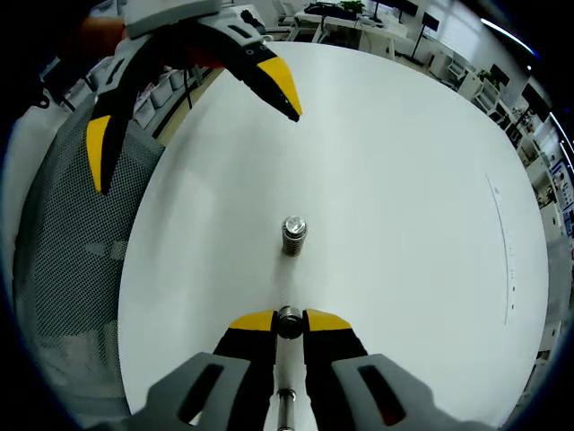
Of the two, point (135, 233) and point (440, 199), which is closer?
point (135, 233)

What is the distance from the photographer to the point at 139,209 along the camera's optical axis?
17.9cm

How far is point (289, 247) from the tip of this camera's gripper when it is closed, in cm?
4.6

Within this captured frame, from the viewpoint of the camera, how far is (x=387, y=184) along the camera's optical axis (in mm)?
193

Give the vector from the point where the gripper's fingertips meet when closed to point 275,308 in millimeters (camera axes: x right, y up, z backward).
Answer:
(-16, -10, -21)

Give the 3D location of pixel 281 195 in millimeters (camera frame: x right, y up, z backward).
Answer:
(-9, 27, -185)

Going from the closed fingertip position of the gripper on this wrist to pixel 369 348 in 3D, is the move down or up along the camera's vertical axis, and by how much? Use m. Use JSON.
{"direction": "down", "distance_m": 0.052}

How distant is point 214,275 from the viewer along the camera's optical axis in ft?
0.511

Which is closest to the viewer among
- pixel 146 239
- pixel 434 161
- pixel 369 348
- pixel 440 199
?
pixel 369 348

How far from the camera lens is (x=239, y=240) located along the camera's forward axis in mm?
168

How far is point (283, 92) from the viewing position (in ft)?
0.322

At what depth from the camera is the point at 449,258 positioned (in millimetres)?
161

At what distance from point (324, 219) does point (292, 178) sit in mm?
55

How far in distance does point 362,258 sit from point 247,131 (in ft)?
0.658

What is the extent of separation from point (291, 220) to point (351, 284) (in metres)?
0.087

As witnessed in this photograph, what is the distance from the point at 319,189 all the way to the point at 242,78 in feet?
0.416

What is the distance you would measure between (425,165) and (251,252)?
0.252 m

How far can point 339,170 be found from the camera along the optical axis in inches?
7.78

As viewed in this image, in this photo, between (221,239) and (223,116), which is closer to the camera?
(221,239)

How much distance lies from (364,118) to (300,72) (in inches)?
7.03

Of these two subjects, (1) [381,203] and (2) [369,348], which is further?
(1) [381,203]

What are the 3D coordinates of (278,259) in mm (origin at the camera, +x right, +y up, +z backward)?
(-11, -32, -162)

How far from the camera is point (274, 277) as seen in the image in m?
0.157

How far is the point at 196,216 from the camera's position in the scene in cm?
17.6

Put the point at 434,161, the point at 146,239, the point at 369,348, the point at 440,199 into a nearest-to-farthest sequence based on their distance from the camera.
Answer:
the point at 369,348 < the point at 146,239 < the point at 440,199 < the point at 434,161

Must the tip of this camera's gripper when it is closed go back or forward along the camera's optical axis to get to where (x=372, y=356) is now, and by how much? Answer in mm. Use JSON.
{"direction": "back", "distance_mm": 73}

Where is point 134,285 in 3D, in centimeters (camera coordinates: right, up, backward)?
(-17.2, -6.9, -14.6)
